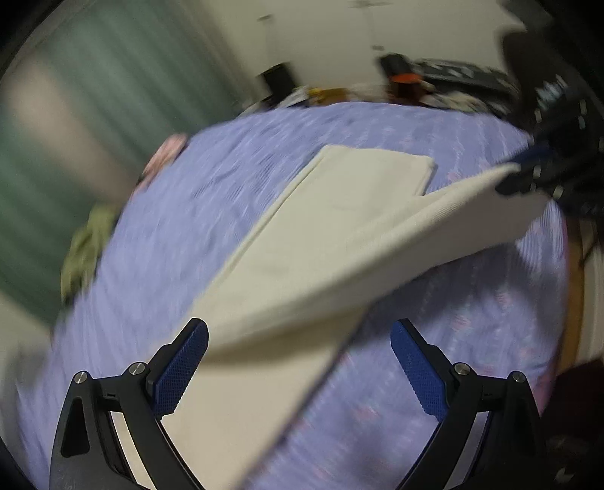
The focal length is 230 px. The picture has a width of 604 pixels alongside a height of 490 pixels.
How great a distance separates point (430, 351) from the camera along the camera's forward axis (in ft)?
0.25

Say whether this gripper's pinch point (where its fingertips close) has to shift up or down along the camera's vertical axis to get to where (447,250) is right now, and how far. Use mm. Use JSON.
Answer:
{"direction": "up", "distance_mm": 40}

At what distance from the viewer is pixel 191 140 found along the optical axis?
1.10 metres

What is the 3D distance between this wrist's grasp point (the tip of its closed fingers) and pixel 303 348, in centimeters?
12.0

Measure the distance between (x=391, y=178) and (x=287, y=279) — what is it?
217 millimetres

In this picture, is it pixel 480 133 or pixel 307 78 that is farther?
pixel 307 78

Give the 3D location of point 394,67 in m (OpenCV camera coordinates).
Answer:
(0.753, -1.486, 1.256)

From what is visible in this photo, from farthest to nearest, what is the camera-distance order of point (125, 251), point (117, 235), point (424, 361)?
point (117, 235), point (125, 251), point (424, 361)

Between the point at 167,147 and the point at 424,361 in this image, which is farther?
the point at 167,147

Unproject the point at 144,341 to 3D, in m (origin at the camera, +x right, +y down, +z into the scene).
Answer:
(-0.292, 0.162, 0.348)

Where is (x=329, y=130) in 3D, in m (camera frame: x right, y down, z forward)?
(0.072, -0.299, 0.493)

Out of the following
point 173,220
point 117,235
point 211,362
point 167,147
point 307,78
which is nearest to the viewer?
point 211,362

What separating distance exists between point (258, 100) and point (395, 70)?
5.037 ft

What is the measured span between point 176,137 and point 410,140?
123.4 centimetres

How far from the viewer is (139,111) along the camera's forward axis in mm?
1355

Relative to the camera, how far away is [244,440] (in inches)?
7.53

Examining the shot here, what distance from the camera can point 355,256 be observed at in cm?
17.7

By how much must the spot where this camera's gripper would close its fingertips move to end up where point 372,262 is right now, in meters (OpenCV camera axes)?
(0.056, -0.030, 0.041)

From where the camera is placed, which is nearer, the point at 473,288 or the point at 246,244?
the point at 473,288

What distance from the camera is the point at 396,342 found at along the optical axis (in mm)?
102

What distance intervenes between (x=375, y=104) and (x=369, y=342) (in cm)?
59.3

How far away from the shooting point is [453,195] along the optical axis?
0.14 metres

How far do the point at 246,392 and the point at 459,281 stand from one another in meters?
0.27

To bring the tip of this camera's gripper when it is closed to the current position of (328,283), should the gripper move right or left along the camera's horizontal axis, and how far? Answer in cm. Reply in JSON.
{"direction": "right", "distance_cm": 2.4}

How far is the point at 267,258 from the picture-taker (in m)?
0.33

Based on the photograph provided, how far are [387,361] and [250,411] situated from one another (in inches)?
6.17

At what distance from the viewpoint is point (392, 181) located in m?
0.32
